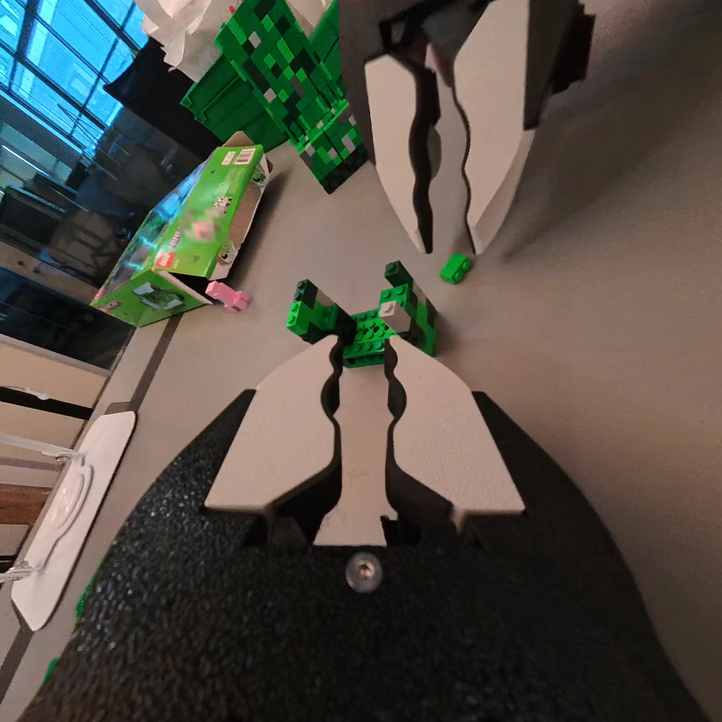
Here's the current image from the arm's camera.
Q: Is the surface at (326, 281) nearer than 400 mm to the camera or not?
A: yes
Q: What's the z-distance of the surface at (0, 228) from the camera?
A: The image puts the surface at (0, 228) at a depth of 3137 mm.
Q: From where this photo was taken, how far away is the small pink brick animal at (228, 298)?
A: From the viewpoint of this photo, the small pink brick animal at (228, 298) is 332 mm away.
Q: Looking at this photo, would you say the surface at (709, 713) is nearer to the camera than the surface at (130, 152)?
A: yes
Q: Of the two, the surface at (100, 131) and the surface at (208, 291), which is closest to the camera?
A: The nearer to the camera, of the surface at (100, 131) and the surface at (208, 291), is the surface at (208, 291).
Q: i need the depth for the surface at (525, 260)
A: The surface at (525, 260) has a depth from the camera of 168 mm.
